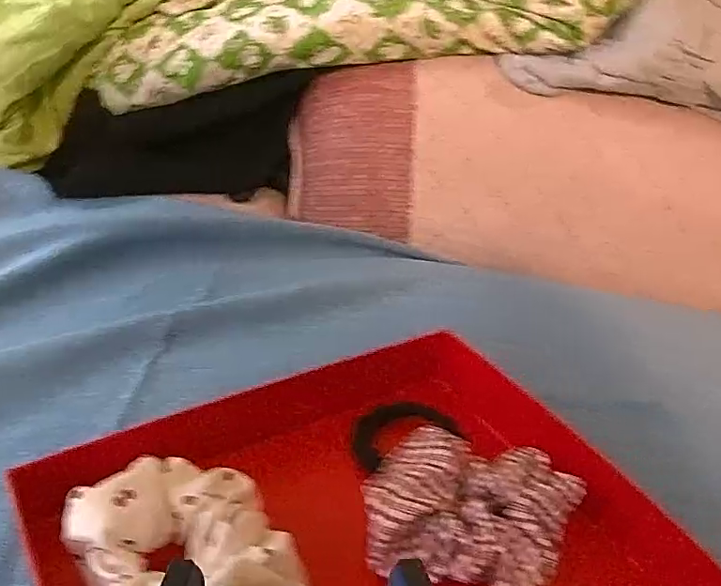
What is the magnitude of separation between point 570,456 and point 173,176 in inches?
16.72

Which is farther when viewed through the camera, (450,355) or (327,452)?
(450,355)

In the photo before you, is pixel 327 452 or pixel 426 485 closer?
pixel 426 485

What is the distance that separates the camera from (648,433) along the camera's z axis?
1.047 feet

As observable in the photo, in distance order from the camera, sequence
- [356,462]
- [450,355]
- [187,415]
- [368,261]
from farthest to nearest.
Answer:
[368,261] → [450,355] → [356,462] → [187,415]

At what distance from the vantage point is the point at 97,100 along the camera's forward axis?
19.88 inches

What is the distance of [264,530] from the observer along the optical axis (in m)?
0.204

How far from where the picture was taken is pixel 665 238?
0.514 meters

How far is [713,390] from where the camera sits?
0.374 meters

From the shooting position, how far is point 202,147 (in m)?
0.531

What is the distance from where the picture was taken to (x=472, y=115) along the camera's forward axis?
0.495m

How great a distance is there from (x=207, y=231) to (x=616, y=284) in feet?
1.241

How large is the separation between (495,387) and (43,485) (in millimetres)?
222

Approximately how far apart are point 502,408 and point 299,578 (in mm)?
147

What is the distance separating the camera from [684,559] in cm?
20.7

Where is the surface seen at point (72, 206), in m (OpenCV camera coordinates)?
(-0.243, -0.086, 0.454)

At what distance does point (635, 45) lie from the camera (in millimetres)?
470

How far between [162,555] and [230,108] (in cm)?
42.5

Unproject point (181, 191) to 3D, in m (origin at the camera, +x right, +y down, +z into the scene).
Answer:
(-0.163, -0.100, 0.521)

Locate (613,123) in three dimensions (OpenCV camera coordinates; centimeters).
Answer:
(23.9, -17.1, 50.0)

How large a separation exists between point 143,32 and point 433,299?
0.374 meters

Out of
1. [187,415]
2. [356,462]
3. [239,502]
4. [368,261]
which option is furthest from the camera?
[368,261]

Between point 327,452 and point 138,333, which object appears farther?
point 138,333
